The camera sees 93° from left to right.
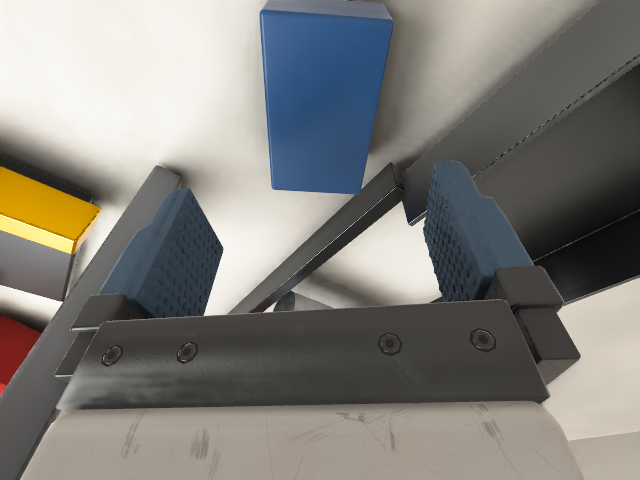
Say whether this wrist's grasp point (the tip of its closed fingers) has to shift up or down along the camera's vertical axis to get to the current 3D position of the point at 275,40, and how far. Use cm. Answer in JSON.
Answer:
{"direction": "up", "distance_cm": 7.1}

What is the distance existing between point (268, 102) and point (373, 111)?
2.02 inches

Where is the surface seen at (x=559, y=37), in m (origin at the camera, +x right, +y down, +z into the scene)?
(0.114, -0.097, 0.145)

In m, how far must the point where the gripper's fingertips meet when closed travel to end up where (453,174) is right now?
0.06

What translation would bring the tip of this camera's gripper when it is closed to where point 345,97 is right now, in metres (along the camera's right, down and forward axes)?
(0.015, -0.055, 0.013)

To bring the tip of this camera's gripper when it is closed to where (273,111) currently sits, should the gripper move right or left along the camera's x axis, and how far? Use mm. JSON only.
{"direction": "left", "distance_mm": 20}

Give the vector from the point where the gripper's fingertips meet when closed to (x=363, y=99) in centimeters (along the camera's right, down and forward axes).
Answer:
(2.3, -5.5, 1.4)

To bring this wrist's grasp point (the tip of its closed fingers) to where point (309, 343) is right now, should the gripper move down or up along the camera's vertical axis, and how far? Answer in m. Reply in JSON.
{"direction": "down", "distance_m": 0.034}

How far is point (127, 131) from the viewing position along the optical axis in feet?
0.64

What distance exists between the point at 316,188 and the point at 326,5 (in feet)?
0.29

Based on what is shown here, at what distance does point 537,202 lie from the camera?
0.725ft

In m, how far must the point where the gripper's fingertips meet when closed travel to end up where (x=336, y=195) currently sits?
0.10

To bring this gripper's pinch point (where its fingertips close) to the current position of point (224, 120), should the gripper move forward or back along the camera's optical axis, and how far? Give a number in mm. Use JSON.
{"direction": "forward", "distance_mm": 59}

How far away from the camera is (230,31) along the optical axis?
6.09 inches

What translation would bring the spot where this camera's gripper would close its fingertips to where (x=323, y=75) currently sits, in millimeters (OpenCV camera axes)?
(4, -62, 6)

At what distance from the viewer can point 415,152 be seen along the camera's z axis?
0.20m

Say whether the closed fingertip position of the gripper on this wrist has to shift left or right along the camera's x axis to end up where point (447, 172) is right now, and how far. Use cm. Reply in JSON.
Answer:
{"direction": "right", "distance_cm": 4.7}

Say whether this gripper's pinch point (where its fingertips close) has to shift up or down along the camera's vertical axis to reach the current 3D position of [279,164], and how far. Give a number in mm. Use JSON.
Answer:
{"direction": "up", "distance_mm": 30}

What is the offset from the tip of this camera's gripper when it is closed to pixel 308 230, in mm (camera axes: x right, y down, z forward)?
(-7, 4, 130)

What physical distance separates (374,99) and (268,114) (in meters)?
0.05
